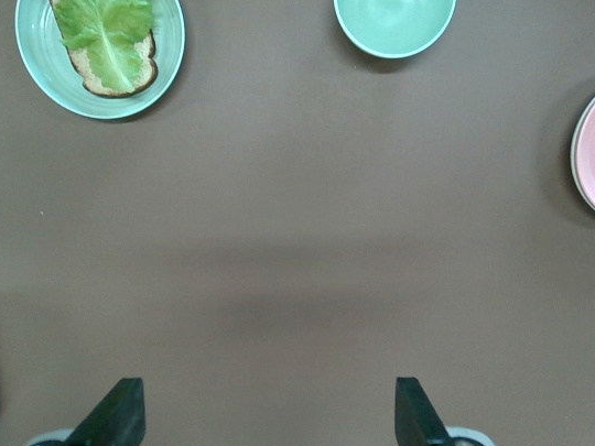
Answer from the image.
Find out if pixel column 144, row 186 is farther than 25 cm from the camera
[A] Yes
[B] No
[A]
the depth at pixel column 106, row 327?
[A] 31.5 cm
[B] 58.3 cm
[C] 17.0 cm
[B]
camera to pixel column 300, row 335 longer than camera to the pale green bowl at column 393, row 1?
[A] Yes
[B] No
[A]
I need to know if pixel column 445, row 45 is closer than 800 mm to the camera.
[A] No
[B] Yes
[B]
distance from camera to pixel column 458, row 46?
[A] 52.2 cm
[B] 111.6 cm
[A]
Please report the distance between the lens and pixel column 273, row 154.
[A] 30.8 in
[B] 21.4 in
[B]
